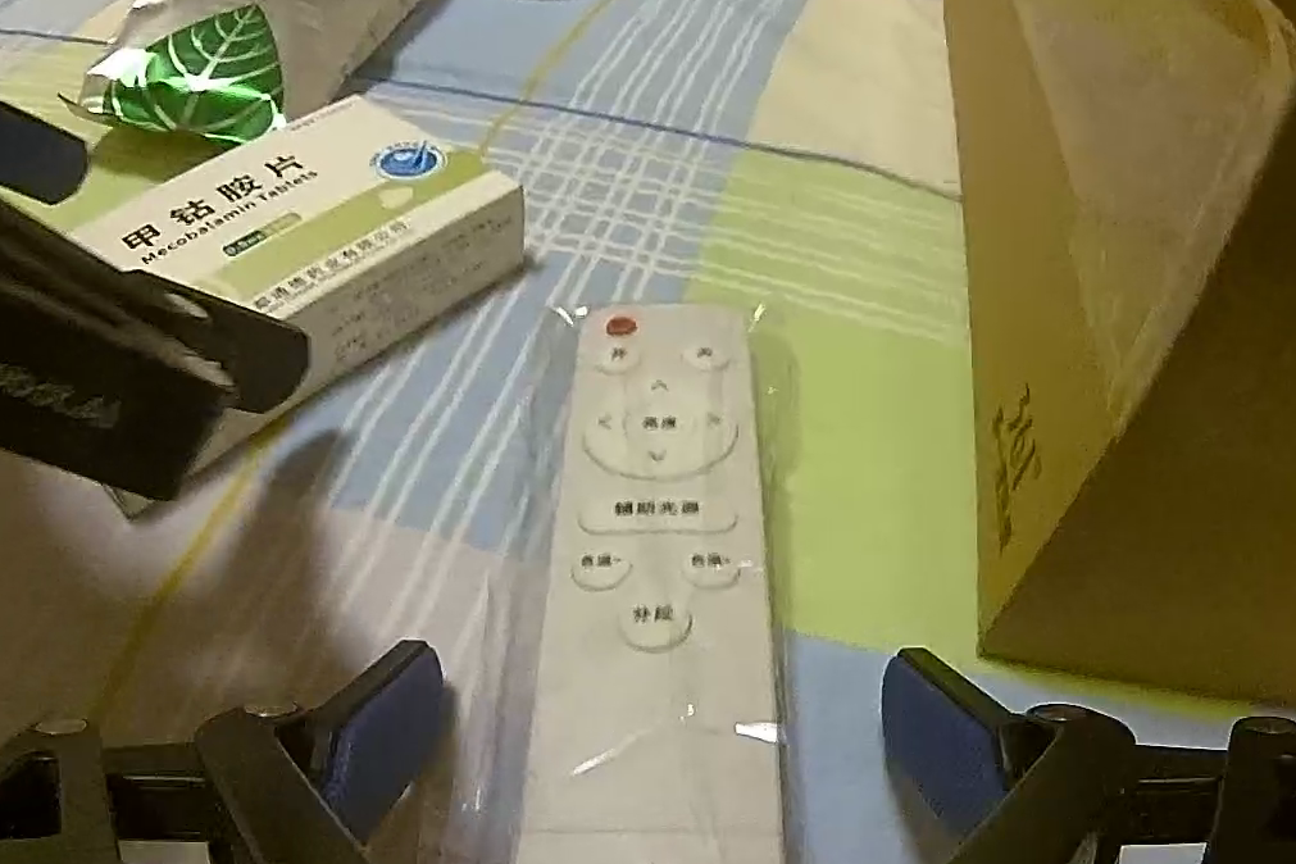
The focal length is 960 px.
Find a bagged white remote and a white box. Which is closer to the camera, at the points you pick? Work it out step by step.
Bagged white remote: pixel (653, 800), depth: about 13.7 cm
White box: pixel (346, 227), depth: about 21.3 cm
Comparison: 13.7 < 21.3
Answer: bagged white remote
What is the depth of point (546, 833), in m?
0.134
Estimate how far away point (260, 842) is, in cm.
6.9
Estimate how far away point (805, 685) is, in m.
0.174
